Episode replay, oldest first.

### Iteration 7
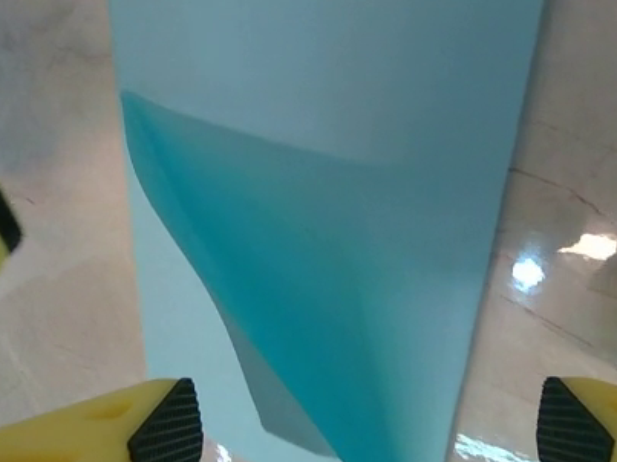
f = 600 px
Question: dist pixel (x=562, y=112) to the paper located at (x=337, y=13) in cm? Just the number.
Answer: 4.2

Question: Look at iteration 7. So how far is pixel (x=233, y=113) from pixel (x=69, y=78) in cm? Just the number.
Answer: 5.4


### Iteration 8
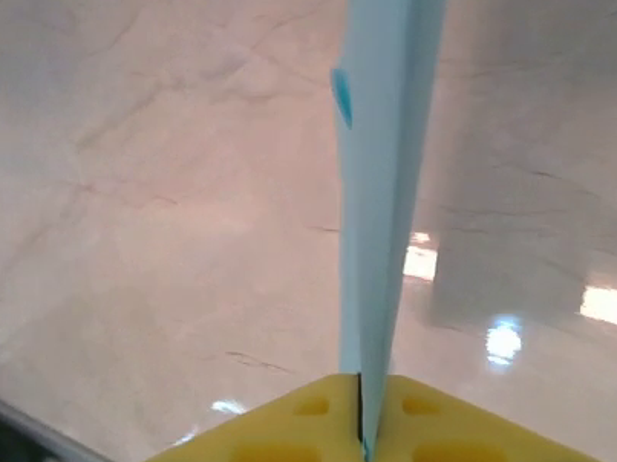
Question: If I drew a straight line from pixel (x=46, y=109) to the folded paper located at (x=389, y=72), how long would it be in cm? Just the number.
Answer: 17.4

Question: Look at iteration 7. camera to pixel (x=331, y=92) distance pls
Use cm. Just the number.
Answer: 11.0

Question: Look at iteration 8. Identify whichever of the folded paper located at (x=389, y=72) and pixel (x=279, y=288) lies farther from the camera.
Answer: pixel (x=279, y=288)

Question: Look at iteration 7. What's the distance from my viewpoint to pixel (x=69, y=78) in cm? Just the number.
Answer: 15.4

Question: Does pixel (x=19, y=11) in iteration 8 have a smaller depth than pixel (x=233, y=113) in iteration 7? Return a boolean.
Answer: false

